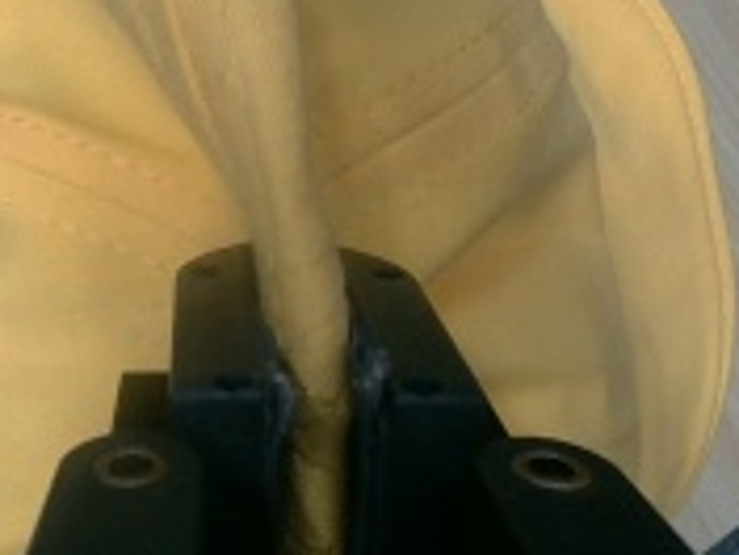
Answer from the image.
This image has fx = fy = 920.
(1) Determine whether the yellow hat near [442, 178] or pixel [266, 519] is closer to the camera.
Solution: Pixel [266, 519].
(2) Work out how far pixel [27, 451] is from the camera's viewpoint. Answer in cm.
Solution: About 12.6 centimeters.
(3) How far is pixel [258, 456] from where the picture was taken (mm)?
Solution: About 80 millimeters.
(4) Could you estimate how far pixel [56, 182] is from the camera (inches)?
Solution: About 5.1 inches.
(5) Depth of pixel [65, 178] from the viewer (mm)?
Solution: About 131 millimeters.
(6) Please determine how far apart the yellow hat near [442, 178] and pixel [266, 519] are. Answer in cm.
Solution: About 9.4 centimeters.
